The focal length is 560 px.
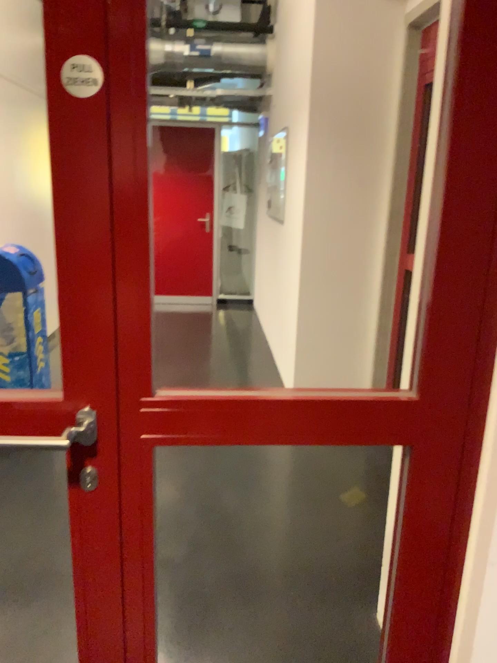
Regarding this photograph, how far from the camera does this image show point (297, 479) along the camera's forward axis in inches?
114

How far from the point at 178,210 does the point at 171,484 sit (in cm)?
148

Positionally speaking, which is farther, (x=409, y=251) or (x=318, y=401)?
(x=409, y=251)

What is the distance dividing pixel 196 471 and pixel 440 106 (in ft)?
7.73

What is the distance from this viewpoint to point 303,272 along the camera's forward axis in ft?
12.1

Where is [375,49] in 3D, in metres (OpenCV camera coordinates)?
(0.76, -1.69, 3.36)

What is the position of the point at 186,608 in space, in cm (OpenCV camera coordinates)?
(-23, 99, 198)

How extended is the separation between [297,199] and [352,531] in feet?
7.33

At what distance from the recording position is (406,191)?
11.1 feet

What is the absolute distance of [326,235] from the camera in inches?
142

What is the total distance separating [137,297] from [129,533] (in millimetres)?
446

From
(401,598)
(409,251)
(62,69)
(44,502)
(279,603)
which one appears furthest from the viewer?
(409,251)

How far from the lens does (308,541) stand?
2.39 metres

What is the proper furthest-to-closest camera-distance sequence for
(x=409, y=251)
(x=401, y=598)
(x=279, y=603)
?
1. (x=409, y=251)
2. (x=279, y=603)
3. (x=401, y=598)

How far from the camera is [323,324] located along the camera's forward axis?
3760 millimetres

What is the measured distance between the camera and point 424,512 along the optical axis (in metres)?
1.07

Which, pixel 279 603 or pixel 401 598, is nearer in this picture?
pixel 401 598

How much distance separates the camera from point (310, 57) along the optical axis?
3.31 meters

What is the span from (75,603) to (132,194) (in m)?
0.79

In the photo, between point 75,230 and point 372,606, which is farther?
point 372,606

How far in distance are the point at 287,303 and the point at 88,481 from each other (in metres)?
3.18

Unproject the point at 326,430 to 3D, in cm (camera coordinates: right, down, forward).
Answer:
(14, 18, 102)

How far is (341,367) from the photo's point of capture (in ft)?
12.6
